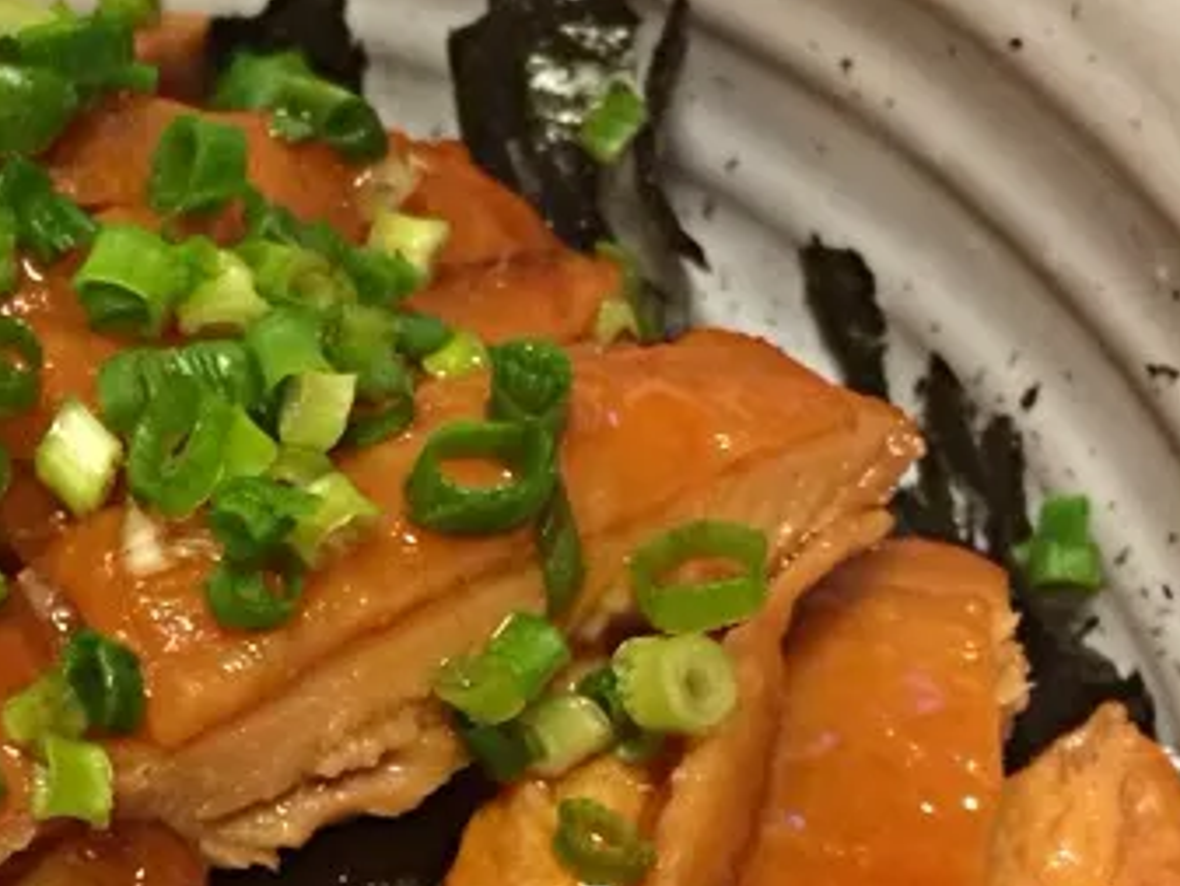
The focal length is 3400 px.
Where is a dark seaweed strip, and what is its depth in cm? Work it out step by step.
Position in the image: (975, 506)
Opposite edges: (814, 239), (1150, 737)
Span in the image = sqrt((1150 - 814)**2 + (737 - 239)**2) = 601 px
True span ~ 3.9 cm
Depth = focal length * true span / span in the image = 3400 * 3.9 / 601 = 22.1 cm
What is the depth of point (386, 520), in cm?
18.4
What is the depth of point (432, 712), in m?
0.187
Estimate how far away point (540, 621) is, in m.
0.186
